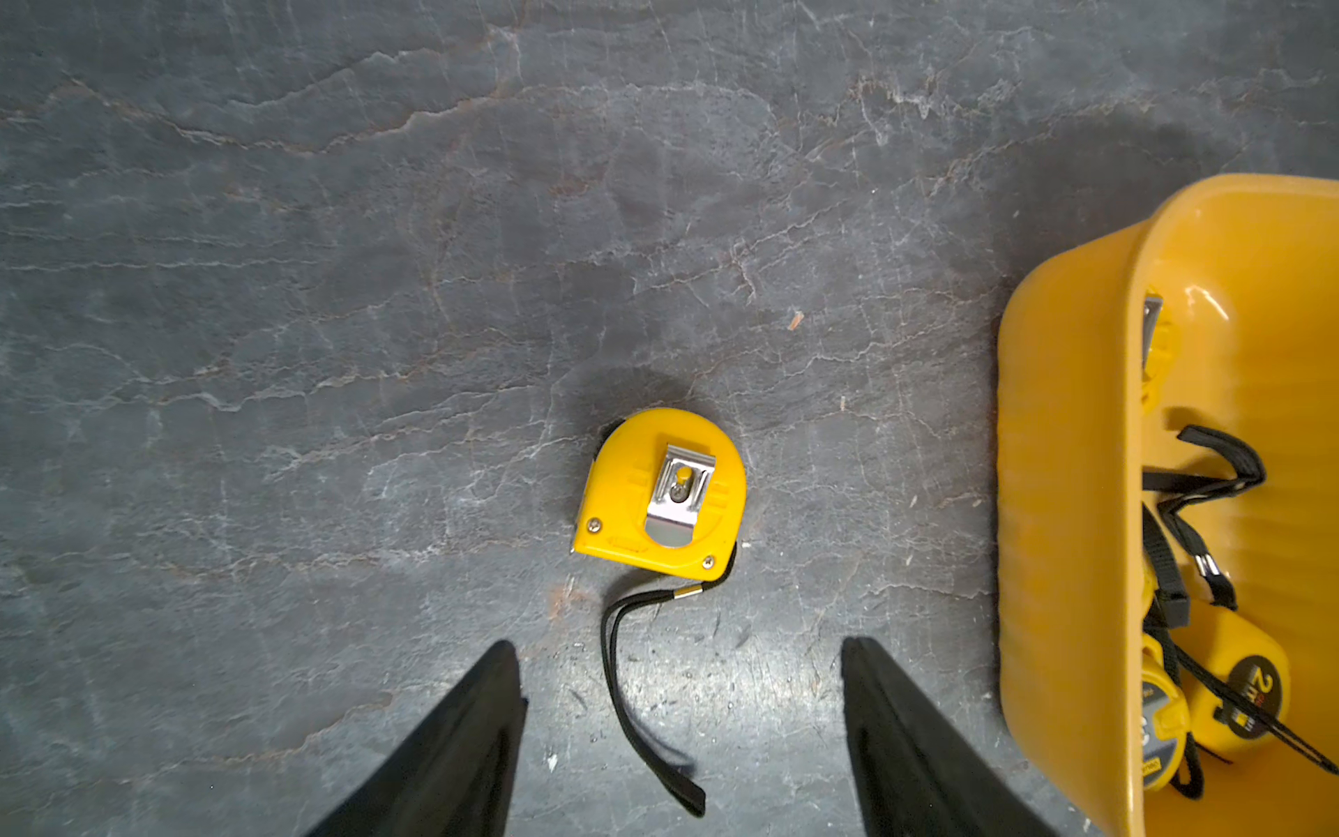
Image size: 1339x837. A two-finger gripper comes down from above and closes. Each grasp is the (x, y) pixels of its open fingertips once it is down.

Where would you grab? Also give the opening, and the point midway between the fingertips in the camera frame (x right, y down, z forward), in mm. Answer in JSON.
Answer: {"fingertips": [[562, 455], [757, 509]], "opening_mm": 80, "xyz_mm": [-4, 28, 181]}

